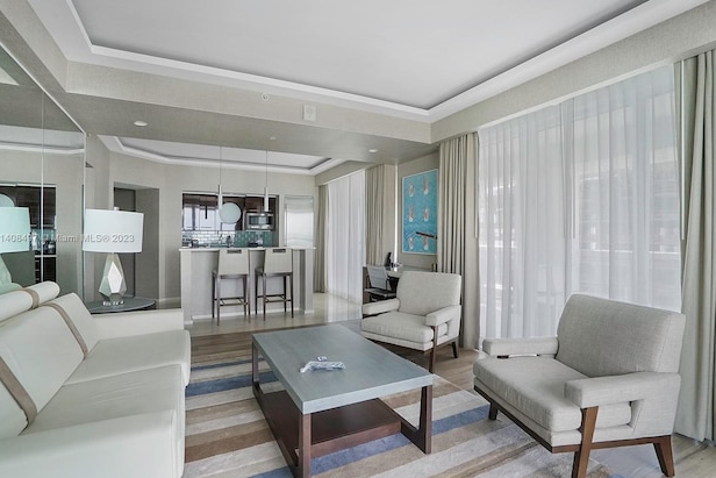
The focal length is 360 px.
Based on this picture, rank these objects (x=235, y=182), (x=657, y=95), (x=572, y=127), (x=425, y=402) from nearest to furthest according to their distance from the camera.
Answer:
(x=425, y=402) < (x=657, y=95) < (x=572, y=127) < (x=235, y=182)

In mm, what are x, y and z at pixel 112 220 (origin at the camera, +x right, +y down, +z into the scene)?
(-2145, -162, 3114)

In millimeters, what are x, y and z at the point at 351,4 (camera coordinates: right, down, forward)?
(-41, -1510, 2301)

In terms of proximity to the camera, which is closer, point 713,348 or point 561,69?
point 713,348

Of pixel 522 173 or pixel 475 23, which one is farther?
pixel 522 173

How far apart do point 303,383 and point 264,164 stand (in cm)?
613

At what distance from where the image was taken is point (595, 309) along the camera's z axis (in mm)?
2247

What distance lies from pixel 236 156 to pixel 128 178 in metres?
1.80

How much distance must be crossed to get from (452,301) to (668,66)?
244 centimetres

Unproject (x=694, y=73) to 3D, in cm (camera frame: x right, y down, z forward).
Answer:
(212, -104, 226)

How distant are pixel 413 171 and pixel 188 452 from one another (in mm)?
4273

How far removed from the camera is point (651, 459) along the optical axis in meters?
2.00

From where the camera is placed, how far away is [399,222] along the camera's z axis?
5.52 meters

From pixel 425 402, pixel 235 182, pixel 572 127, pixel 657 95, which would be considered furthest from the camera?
pixel 235 182

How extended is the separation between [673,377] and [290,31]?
315cm

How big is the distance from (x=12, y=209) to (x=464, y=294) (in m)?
3.91

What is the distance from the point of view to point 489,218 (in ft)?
12.6

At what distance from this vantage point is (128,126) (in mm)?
3735

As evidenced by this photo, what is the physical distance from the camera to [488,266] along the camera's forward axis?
3850 millimetres

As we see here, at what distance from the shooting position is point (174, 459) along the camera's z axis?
1259 millimetres

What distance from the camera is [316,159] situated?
708 cm

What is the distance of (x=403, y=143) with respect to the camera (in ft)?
14.4

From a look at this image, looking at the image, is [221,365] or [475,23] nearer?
[475,23]
